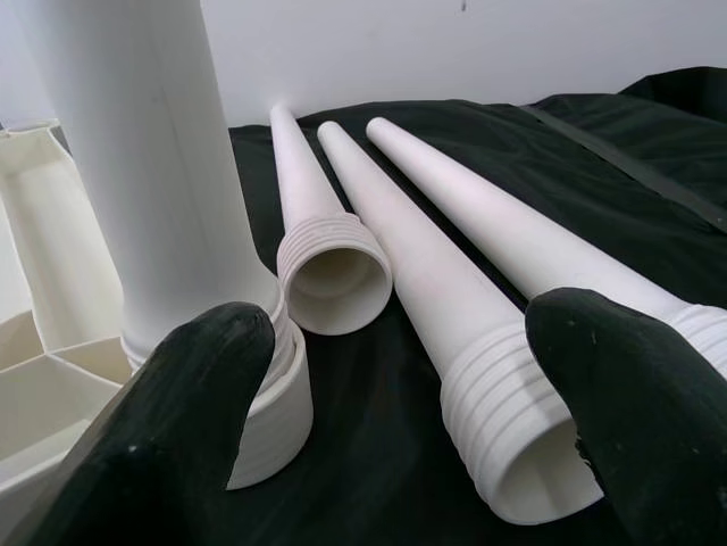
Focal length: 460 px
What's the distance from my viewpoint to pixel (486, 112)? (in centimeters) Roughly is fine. 51 cm
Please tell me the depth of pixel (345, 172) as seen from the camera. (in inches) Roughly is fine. 13 in
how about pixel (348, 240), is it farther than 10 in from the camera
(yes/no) No
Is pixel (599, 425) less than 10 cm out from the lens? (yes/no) Yes
